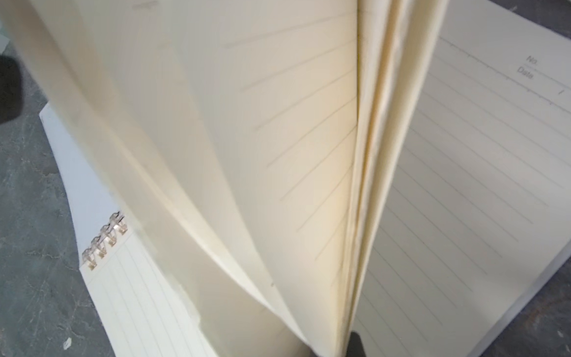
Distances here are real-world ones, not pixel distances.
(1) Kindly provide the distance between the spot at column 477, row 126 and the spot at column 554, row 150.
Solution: 3 cm
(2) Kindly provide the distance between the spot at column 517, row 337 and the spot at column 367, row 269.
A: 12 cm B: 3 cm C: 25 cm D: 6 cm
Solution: D
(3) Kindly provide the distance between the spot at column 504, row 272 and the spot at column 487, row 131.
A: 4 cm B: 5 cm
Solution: B
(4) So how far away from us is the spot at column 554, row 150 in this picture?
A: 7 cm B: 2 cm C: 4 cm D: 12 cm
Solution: D
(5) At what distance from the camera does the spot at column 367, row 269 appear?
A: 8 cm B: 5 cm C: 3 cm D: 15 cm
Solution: D
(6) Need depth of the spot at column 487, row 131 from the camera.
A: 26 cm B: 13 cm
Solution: B
